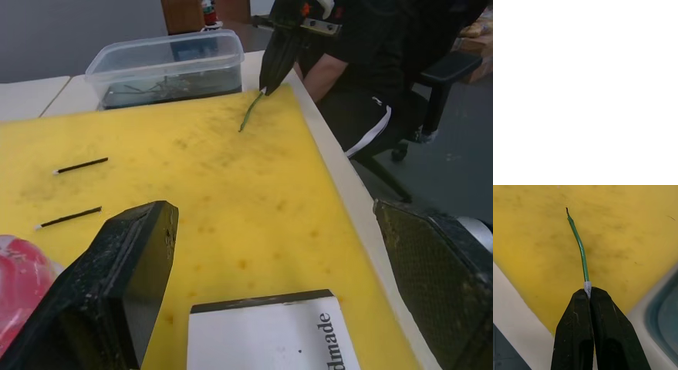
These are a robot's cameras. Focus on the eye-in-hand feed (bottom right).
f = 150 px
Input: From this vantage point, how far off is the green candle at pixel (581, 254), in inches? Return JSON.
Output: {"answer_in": 4.4}
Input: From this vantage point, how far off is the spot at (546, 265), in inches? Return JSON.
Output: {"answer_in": 4.4}
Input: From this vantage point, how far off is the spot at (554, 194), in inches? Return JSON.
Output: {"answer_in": 5.0}
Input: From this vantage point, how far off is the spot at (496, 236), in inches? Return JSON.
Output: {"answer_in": 4.4}
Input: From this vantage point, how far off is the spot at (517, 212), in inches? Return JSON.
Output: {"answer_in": 4.7}
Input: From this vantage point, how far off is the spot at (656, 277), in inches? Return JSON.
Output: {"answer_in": 4.9}
